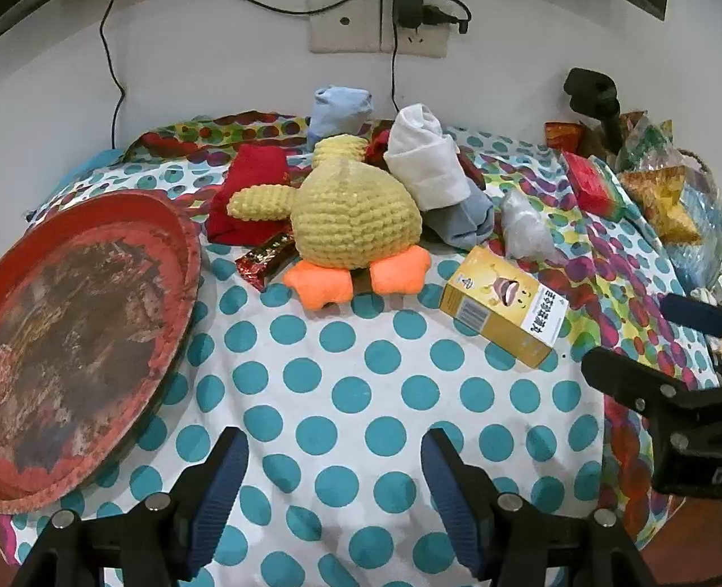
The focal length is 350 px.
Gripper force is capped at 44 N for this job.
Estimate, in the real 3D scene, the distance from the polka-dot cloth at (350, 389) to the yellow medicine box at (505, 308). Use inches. 4.5 inches
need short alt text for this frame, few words Robot grippers facing a cluttered dotted tabletop
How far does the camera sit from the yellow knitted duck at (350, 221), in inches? 8.3 inches
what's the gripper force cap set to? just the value 44 N
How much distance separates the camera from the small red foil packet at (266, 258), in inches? 9.9 inches
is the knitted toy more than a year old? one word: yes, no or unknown unknown
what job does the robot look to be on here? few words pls tabletop pick-and-place or tidying
